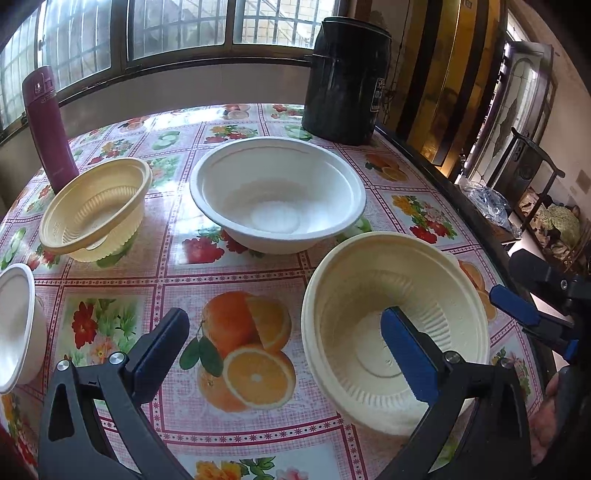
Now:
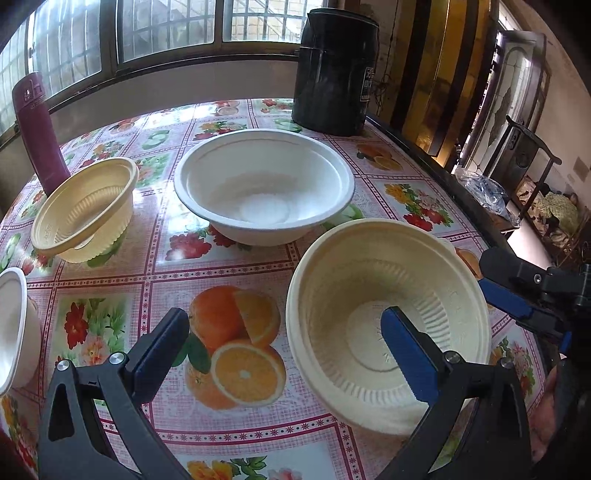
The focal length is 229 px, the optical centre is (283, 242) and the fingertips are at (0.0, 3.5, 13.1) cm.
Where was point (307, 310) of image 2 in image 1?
[319, 318]
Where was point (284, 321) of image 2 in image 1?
[296, 328]
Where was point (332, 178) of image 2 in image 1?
[343, 189]
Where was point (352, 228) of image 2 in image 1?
[363, 240]
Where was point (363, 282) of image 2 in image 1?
[371, 292]
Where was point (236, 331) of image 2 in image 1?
[248, 336]
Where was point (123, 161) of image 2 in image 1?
[136, 162]
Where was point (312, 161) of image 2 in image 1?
[323, 170]
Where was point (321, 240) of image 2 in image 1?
[335, 251]
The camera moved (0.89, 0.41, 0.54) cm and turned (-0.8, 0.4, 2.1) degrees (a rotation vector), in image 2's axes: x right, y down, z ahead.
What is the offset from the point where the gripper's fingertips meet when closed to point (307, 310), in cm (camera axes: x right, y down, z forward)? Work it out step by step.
Match in image 1: (319, 318)
Lens distortion: too large to triangulate
Depth by eye ≈ 12.0 cm
Right of the camera = (x − centre x) × depth / focal length = (307 − 283) × 12.0 / 229 = 1.3 cm
Down from the camera = (y − centre y) × depth / focal length = (310 − 242) × 12.0 / 229 = 3.6 cm
Offset = (right, down, depth) − fingertips = (1.3, 3.6, 12.0) − (0.0, 3.5, 13.1) = (1.3, 0.1, -1.1) cm
Would closing now pinch that exact spot? yes
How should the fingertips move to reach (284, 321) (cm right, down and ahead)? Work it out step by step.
Match in image 1: (296, 328)
Lens distortion: too large to triangulate
Depth by eye ≈ 15.1 cm
Right of the camera ≈ 0.0 cm
Down from the camera ≈ 5.4 cm
Offset = (right, down, depth) − fingertips = (0.0, 5.4, 15.1) − (0.0, 3.5, 13.1) = (0.0, 1.9, 2.0) cm
Would closing now pinch that exact spot? no
